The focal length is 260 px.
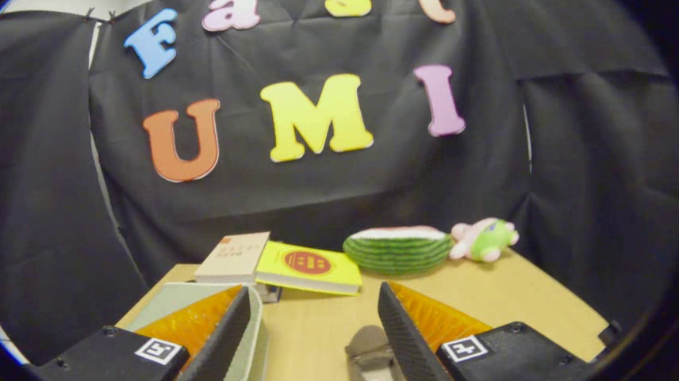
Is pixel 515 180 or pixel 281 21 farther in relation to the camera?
pixel 515 180

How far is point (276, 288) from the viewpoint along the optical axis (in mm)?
598

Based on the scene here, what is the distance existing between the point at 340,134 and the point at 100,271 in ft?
3.616

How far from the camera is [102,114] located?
28.99 inches

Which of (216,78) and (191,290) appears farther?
(216,78)

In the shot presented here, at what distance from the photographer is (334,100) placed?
0.868 meters

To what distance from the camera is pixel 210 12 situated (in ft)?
2.515

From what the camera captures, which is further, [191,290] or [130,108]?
[130,108]

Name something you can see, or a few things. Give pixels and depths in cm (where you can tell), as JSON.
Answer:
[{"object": "small grey-brown shoe", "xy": [374, 373]}, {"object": "pink-green plush toy", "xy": [485, 239], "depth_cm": 60.5}, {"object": "yellow book", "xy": [308, 268], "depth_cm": 62.1}, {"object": "beige book", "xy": [232, 259], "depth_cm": 62.6}, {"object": "pale green storage box", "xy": [242, 358]}, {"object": "watermelon-slice toy", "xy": [397, 248], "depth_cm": 62.3}]

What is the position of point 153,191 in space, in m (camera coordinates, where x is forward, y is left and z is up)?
(0.830, 0.722, -0.004)

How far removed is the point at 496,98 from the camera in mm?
877

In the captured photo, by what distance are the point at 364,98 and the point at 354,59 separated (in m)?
0.188

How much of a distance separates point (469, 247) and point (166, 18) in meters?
1.610

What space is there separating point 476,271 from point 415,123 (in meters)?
0.599

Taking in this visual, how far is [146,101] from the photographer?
793 mm

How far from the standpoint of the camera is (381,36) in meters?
0.842

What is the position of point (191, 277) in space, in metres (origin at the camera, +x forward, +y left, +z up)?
(0.713, 0.480, -0.335)

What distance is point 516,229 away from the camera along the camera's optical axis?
0.953 m
